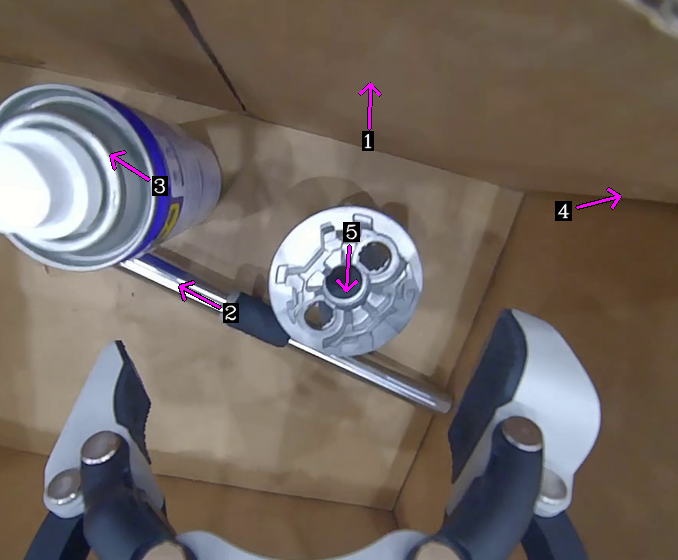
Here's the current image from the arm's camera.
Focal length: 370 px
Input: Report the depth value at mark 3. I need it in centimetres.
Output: 8.2 cm
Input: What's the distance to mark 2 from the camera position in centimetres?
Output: 17.7 cm
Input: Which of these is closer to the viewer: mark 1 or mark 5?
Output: Mark 1
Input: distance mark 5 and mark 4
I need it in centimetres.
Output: 10.2 cm
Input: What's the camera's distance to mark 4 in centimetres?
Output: 13.1 cm
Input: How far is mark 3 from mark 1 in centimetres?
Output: 6.1 cm
